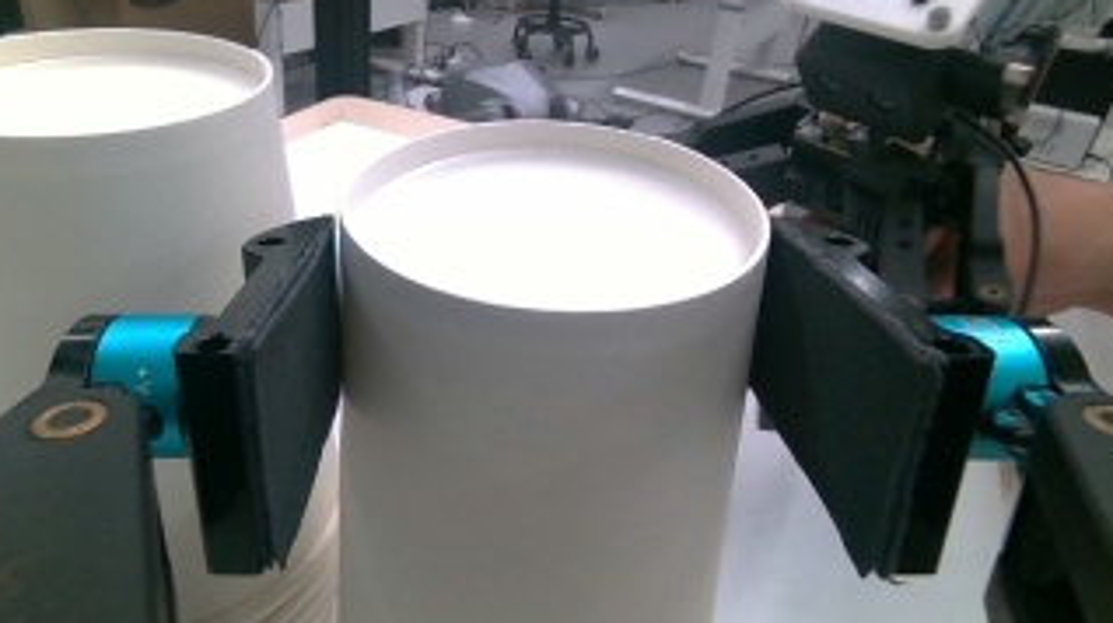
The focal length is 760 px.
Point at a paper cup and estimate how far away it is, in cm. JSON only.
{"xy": [554, 243], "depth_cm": 8.8}
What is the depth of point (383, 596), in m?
0.096
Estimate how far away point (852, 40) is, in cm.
22.8
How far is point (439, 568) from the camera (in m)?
0.089
